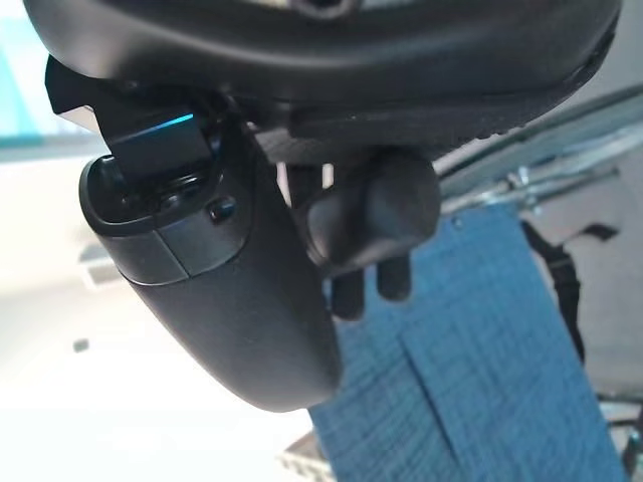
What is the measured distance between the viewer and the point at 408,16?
0.125ft

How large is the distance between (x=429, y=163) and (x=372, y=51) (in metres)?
0.05

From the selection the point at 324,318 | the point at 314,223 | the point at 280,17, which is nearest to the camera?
the point at 280,17

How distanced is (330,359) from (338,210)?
4.5 centimetres

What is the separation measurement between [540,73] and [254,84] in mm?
45

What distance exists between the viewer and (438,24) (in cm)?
3.8

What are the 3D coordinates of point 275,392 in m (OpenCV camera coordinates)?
(-0.012, 0.038, 0.083)

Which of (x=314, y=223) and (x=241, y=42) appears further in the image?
(x=314, y=223)

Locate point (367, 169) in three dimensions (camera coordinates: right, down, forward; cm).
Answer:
(1.3, -2.4, 8.6)

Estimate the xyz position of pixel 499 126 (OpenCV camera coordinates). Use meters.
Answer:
(0.034, -0.024, 0.057)

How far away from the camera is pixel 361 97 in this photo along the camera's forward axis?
0.05 m

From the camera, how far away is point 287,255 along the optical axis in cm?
6.4

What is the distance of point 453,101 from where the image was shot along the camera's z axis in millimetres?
50

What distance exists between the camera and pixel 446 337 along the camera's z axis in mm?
264

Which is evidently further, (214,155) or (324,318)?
(324,318)

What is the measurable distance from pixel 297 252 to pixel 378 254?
3.6 cm

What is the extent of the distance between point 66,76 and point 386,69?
0.05 meters

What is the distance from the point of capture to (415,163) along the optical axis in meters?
0.08

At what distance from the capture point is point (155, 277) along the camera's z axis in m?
0.06

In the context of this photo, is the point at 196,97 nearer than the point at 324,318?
Yes

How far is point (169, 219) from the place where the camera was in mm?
50

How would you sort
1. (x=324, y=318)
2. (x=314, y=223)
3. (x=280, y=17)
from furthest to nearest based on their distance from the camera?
1. (x=314, y=223)
2. (x=324, y=318)
3. (x=280, y=17)

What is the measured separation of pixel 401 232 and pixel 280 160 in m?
0.04
